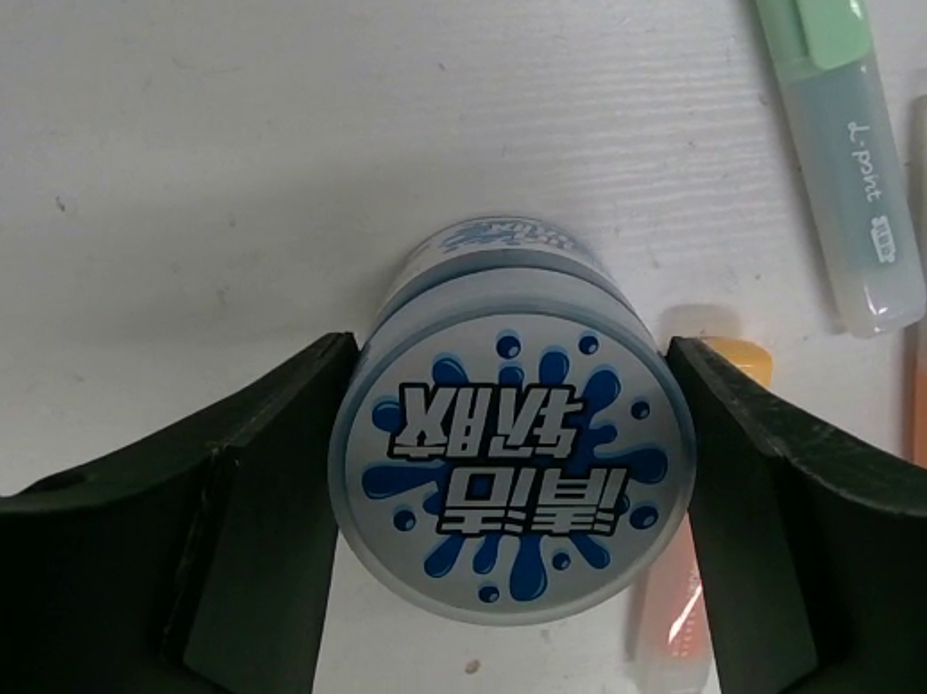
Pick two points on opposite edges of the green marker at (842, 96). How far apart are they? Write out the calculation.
True size: about 2.3 cm
Edges: (786, 111), (881, 87)
Apparent size = sqrt((881 - 786)^2 + (111 - 87)^2) = 98 px
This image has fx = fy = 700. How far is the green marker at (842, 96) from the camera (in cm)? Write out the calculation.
Depth = focal length * true size / apparent size = 700 * 2.3 / 98 = 16.4 cm
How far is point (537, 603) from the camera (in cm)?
12.6
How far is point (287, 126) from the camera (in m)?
0.166
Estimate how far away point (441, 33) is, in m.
0.164
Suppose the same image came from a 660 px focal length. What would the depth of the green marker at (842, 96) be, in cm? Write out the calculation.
Depth = focal length * true size / apparent size = 660 * 2.3 / 98 = 15.5 cm
